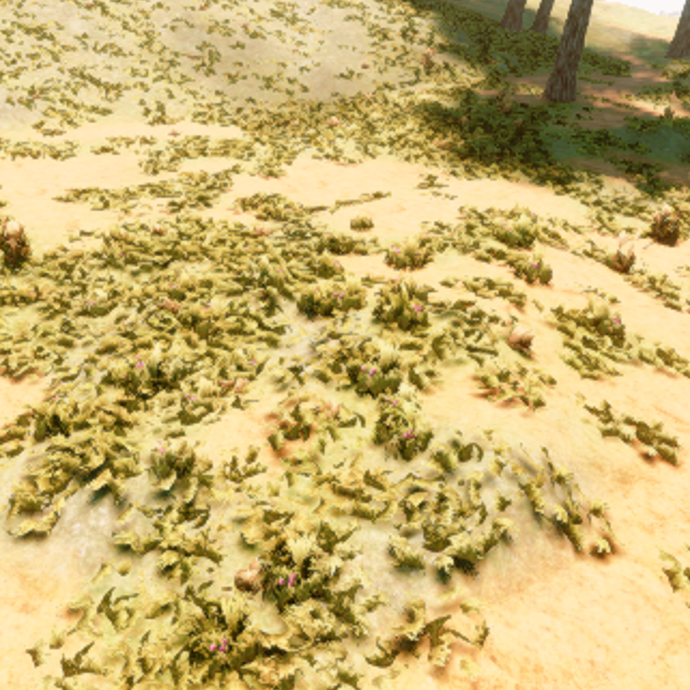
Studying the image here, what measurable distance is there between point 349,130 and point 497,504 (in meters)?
16.0

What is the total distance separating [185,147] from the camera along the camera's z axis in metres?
20.0

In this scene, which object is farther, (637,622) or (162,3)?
(162,3)

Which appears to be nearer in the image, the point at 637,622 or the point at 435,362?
the point at 637,622

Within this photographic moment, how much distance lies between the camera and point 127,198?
607 inches

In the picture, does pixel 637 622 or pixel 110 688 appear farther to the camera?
pixel 637 622

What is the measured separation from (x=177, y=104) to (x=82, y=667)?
21392 mm

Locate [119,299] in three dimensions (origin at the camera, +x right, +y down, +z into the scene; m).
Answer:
(-3.92, -0.81, 11.63)

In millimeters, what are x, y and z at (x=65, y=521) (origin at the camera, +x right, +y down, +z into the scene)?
(-2887, 1786, 7036)

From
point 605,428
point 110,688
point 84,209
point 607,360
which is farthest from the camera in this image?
point 84,209

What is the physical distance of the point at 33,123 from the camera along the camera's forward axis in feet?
69.7

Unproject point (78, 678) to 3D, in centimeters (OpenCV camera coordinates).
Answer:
(-218, 269, 565)

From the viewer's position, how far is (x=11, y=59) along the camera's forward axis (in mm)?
22608

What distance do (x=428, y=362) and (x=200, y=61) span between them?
20.9 metres

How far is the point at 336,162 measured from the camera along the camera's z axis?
1840 centimetres

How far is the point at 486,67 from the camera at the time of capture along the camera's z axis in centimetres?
2813

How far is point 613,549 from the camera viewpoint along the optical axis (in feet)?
22.9

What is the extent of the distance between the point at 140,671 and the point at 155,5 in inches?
1078

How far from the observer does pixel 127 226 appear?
541 inches

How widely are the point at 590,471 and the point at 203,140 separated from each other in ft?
54.6

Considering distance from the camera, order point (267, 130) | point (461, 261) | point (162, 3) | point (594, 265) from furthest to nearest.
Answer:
point (162, 3), point (267, 130), point (594, 265), point (461, 261)

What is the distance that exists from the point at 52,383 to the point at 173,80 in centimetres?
1818

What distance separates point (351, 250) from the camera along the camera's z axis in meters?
12.4
